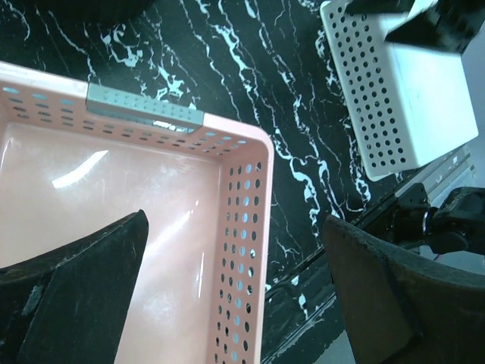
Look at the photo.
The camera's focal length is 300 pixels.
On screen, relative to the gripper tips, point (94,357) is lower.
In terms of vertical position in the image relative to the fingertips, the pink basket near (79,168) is further up.
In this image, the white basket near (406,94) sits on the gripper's right.
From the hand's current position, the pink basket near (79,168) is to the left.
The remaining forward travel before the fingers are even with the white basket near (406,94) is 28 cm.
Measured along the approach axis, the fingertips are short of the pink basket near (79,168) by 9 cm.
